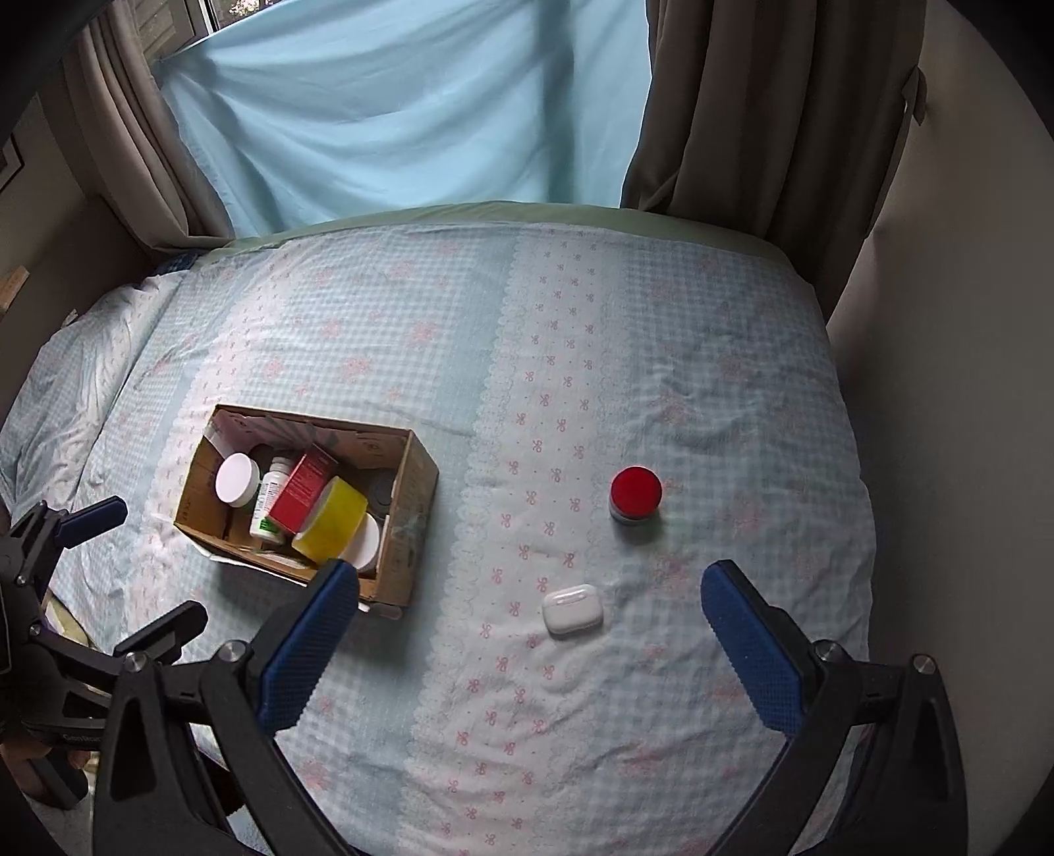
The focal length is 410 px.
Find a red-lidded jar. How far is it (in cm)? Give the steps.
Pixel: (634, 494)
Opposite edges: (635, 465), (635, 523)
Size in pixels = 523 − 465 = 58 px
Real size ≈ 5.4 cm
Distance from the camera = focal length × real size ÷ size in pixels = 410 × 5.4 ÷ 58 = 38.2 cm
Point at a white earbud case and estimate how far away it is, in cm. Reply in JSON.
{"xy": [571, 608], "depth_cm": 34.8}
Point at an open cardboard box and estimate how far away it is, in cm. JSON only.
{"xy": [412, 487], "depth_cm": 35.9}
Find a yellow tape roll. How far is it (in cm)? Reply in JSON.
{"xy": [329, 519], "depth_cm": 33.8}
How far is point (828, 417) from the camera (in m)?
0.42
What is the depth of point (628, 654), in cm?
33.3
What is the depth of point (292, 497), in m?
0.37
